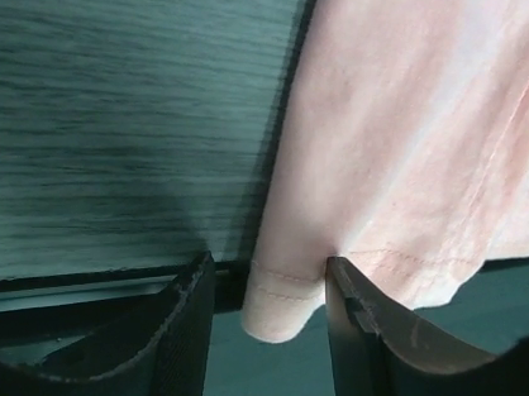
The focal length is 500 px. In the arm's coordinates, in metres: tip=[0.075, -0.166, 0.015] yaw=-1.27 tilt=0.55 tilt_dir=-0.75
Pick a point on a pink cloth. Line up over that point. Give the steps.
Pink cloth: at (489, 96)
Going straight down, the gripper lands at: (271, 264)
Gap right in the picture ≈ 0.084 m
Gap up in the picture ≈ 0.036 m
Picture right, in the arm's axes = (cos(yaw), sin(yaw)) = (cos(-1.27), sin(-1.27)) = (0.296, -0.955)
Picture up, in the arm's axes = (-sin(yaw), cos(yaw)) = (0.955, 0.296)
Move = gap right × picture right + gap up × picture up = 0.084 × (0.296, -0.955) + 0.036 × (0.955, 0.296) = (0.059, -0.070) m
Target = tip + move = (0.075, -0.166) + (0.059, -0.070) = (0.134, -0.236) m
Distance to move = √(0.059² + (-0.070)²) = 0.092 m
Lined up before moving (within 0.02 m)? 0.092 ≥ 0.02, so no
